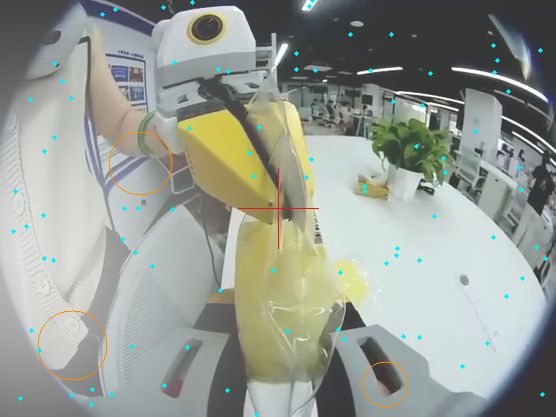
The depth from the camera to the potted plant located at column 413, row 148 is 450 millimetres.
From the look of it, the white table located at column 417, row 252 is 381 millimetres from the camera.
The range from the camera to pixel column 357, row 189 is 646 millimetres.
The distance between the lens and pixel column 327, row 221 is 524 millimetres.
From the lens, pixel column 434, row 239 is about 409 millimetres away.
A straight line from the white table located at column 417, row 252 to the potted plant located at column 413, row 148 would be 322 millimetres long.
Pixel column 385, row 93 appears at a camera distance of 4093 millimetres.
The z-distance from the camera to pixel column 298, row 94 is 5018 millimetres.
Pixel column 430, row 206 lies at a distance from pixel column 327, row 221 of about 481 millimetres.
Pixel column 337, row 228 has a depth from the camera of 494 millimetres.
